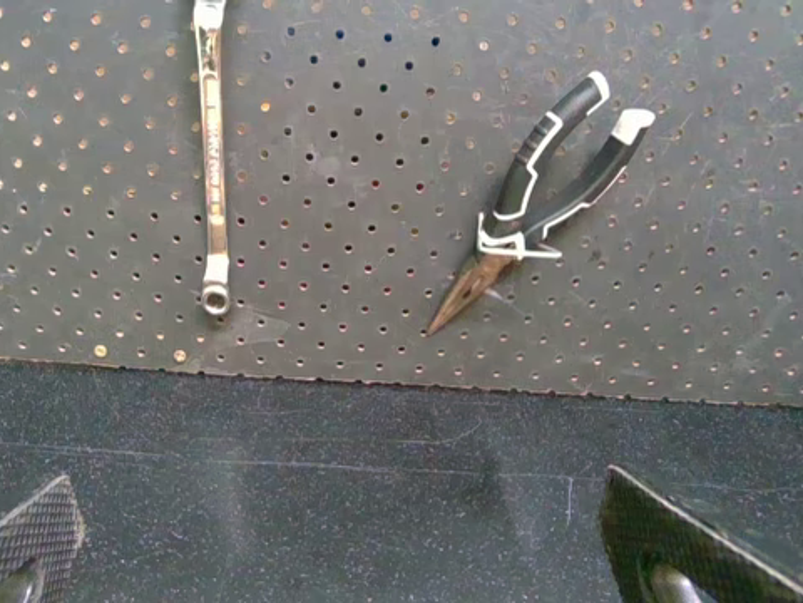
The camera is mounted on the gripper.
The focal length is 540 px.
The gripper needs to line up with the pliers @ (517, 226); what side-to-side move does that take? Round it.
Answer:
It comes to 9 centimetres right.
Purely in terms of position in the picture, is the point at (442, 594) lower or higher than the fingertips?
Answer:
The point at (442, 594) is lower in the picture.
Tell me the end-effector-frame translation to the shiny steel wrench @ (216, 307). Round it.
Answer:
Go 8 centimetres left, 8 centimetres down and 23 centimetres forward.
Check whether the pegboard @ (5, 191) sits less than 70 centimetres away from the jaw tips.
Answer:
Yes.
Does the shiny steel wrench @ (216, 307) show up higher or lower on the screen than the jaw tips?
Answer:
The shiny steel wrench @ (216, 307) is higher in the picture.
